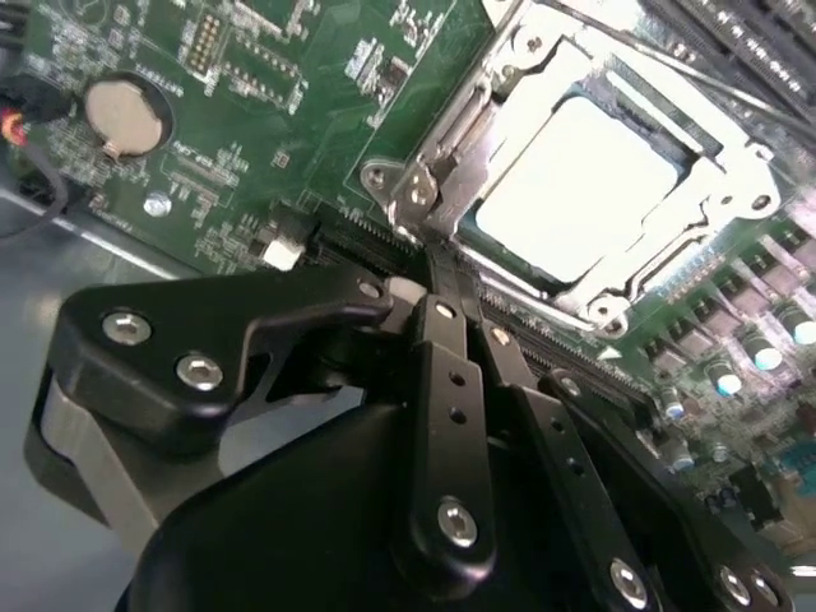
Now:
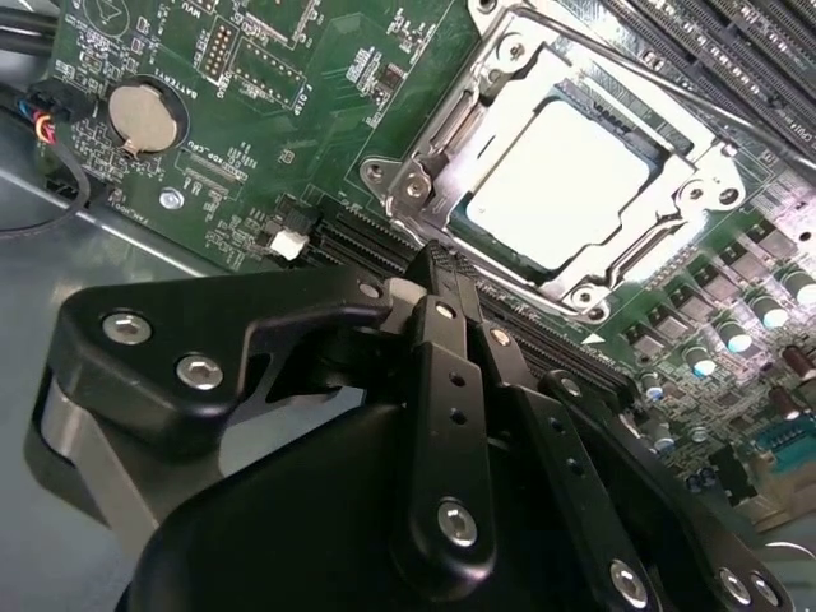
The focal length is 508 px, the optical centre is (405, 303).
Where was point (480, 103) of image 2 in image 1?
[492, 102]
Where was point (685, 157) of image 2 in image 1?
[715, 160]
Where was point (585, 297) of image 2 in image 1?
[603, 311]
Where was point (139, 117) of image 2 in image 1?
[120, 117]
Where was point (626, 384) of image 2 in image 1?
[644, 402]
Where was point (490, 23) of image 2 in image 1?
[504, 12]
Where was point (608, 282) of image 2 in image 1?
[628, 294]
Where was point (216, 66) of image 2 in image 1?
[202, 61]
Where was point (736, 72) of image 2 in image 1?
[774, 67]
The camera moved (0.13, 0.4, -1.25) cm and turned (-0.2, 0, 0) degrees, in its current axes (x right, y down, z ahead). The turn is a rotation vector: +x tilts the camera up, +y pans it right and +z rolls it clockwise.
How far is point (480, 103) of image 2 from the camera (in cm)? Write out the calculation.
Match in image 1: (492, 102)
Lens distortion: small
With the camera's turn undone = (492, 102) rotated by (0.2, 0, 0) degrees = (492, 100)
Parallax in x = 492 - 480 = 12 px
Pixels from centre = 492 - 405 = 87 px
Depth = (focal length × move right - pixels from centre × move ahead) / parallax = (508 × 0.13 - 87 × (-1.25)) / 12 = (66.04 - (-108.75)) / 12 = 174.79 / 12 = 14.6 cm
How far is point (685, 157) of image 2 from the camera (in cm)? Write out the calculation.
Match in image 1: (715, 160)
Lens distortion: small
With the camera's turn undone = (715, 160) rotated by (0.2, 0, 0) degrees = (715, 158)
Parallax in x = 715 - 685 = 30 px
Pixels from centre = 715 - 405 = 310 px
Depth = (focal length × move right - pixels from centre × move ahead) / parallax = (508 × 0.13 - 310 × (-1.25)) / 30 = (66.04 - (-387.5)) / 30 = 453.54 / 30 = 15.1 cm
